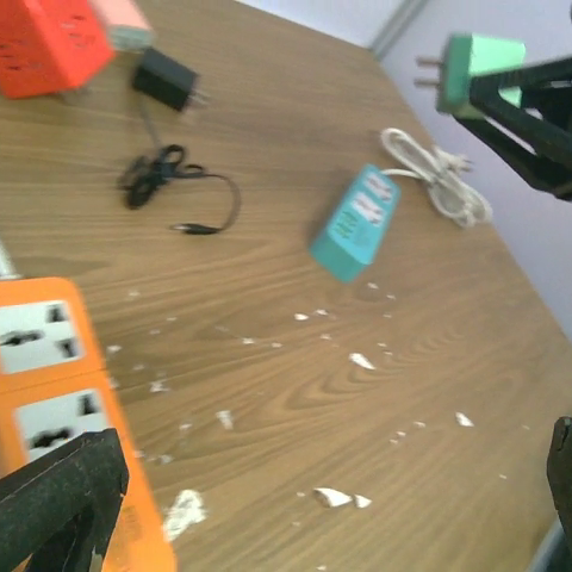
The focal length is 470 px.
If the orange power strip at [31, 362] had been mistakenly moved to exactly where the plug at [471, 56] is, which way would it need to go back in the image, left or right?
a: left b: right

a: left

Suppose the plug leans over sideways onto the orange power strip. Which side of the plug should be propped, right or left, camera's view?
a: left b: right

a: left

